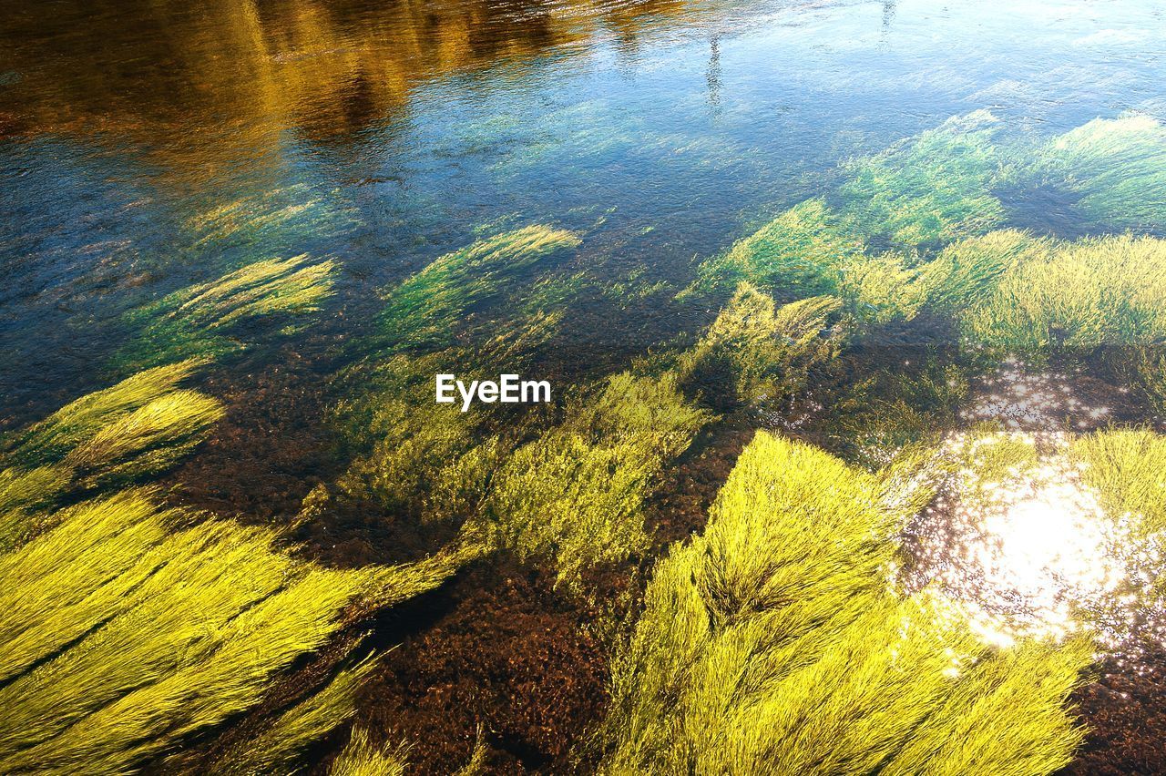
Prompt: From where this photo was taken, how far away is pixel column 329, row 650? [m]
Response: Pixel column 329, row 650 sits about 1.454 meters away.

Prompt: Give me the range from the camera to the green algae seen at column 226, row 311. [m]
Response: It's 2.519 meters away.

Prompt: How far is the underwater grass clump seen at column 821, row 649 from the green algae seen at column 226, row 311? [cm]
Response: That's roughly 236.9 centimeters.

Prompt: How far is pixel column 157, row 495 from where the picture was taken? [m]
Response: That's 1.801 meters.

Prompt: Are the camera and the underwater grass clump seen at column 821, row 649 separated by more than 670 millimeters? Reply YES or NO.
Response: YES.

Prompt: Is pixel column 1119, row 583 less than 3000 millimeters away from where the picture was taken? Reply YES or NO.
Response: YES.

